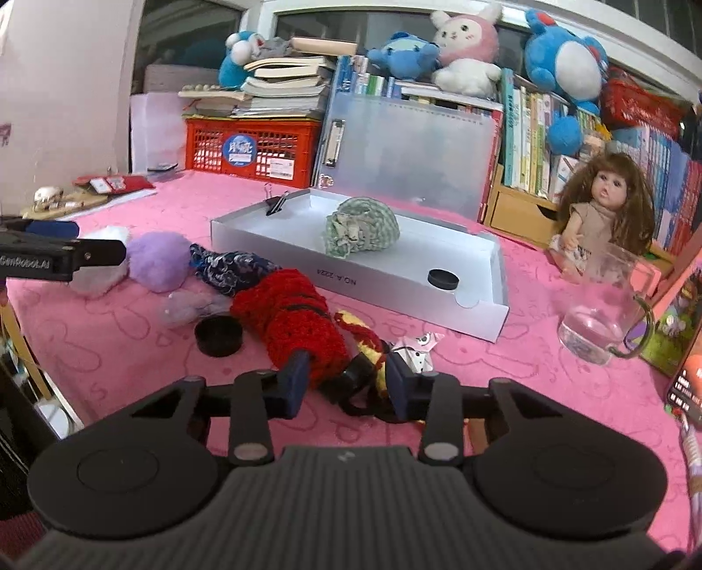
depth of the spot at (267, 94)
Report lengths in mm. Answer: 612 mm.
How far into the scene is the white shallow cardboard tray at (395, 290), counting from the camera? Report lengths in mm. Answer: 270 mm.
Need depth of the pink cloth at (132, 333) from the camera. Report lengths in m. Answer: 0.203 m.
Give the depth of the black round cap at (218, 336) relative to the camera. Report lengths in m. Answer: 0.212 m.
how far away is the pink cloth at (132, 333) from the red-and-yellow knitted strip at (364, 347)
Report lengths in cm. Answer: 17.1 cm.
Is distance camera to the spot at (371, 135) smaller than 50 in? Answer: Yes.
